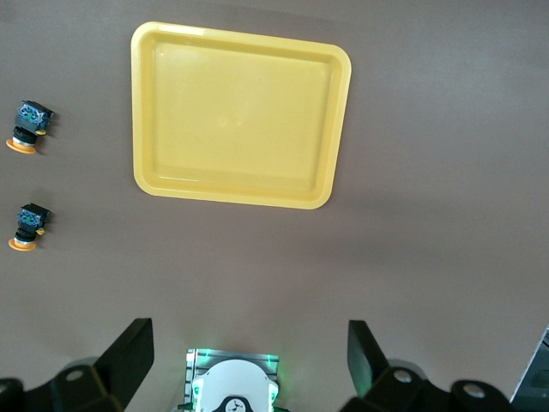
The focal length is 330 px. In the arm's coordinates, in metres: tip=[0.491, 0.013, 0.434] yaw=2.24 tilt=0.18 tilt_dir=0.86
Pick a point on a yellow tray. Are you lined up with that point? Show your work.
Yellow tray: pixel (238, 112)
Going straight down, the gripper lands at: (258, 168)
Offset right in the image ≈ -0.029 m
Offset up in the image ≈ 0.096 m
Image right, in the arm's axes = (cos(yaw), sin(yaw)) = (cos(2.24), sin(2.24)) = (-0.620, 0.784)
Image up, in the arm's axes = (-sin(yaw), cos(yaw)) = (-0.784, -0.620)
Move = offset right * image right + offset up * image up = -0.029 * (-0.620, 0.784) + 0.096 * (-0.784, -0.620) = (-0.057, -0.082) m
Target = tip + move = (0.491, 0.013) + (-0.057, -0.082) = (0.434, -0.069) m
Length of the move = sqrt((-0.057)^2 + (-0.082)^2) = 0.100 m
Lined up (within 0.02 m)? 0.100 >= 0.02, so no
